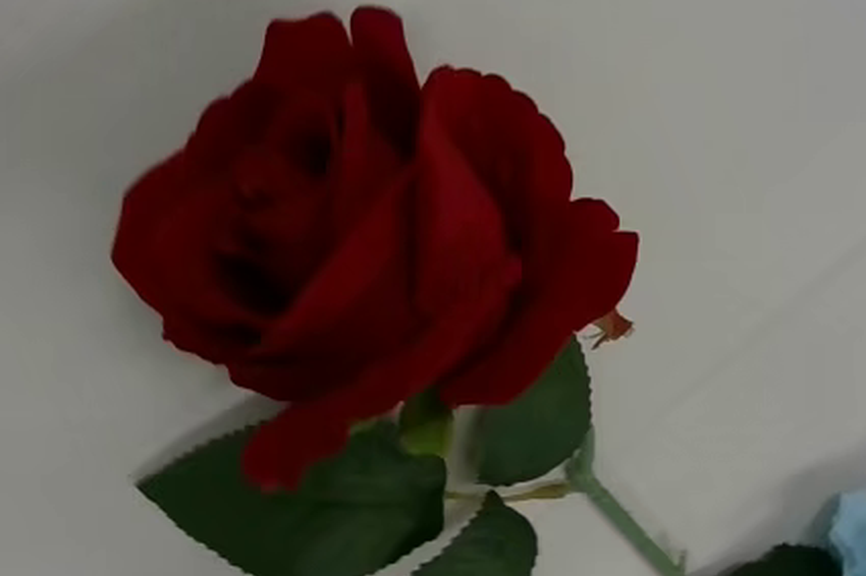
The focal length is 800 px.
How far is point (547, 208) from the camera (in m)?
0.144
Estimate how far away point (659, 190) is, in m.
0.223
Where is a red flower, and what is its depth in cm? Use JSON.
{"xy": [335, 233], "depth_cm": 13.0}
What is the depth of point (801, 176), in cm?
24.0
